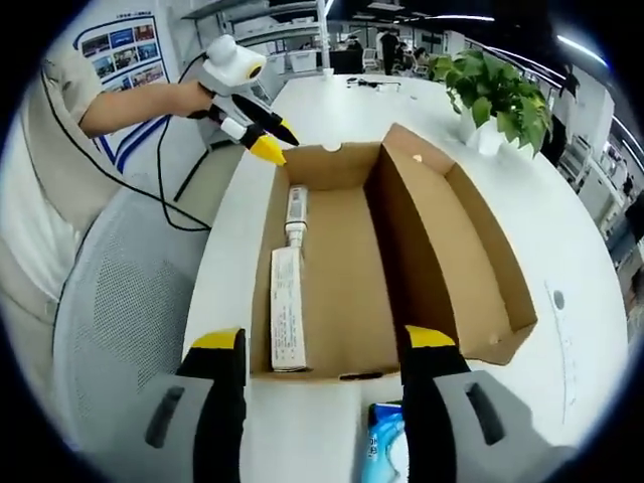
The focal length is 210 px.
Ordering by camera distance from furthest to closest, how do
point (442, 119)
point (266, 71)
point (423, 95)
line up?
point (266, 71), point (423, 95), point (442, 119)

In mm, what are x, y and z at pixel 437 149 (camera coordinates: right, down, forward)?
(194, -149, 297)

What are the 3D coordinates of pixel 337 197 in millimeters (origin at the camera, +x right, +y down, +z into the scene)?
(25, -66, 342)

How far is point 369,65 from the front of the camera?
3.756 metres

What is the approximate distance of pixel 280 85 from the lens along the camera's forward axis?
3.666 ft

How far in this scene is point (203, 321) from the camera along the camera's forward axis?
22.9 centimetres

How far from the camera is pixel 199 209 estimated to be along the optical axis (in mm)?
1574

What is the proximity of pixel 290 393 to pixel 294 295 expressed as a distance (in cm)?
11.3

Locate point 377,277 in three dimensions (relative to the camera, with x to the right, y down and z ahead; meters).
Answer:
(0.068, 0.048, 0.251)

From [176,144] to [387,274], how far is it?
2.197m

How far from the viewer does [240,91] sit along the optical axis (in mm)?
228

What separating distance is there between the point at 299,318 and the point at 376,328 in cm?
9.7

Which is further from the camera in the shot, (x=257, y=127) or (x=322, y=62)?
(x=322, y=62)

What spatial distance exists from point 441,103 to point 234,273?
1.075m

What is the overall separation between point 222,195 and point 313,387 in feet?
5.823

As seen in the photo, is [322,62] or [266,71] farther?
[322,62]

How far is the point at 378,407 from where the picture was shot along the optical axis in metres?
0.137

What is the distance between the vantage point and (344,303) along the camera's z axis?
0.770ft

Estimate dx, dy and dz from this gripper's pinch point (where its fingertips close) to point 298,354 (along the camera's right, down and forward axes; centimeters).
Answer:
(-3.0, 3.7, 2.1)

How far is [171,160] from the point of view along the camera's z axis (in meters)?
1.530

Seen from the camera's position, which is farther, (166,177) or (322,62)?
(322,62)

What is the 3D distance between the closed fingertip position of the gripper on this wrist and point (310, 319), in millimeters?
107

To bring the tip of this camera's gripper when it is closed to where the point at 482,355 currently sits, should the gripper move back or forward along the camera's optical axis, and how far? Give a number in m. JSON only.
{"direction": "back", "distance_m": 0.022}

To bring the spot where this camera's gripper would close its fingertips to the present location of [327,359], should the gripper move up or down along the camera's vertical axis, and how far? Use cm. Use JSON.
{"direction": "down", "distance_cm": 7.2}

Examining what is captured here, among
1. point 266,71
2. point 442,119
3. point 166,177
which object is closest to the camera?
point 442,119

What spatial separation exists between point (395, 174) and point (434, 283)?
0.145 meters

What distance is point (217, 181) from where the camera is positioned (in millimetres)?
1799
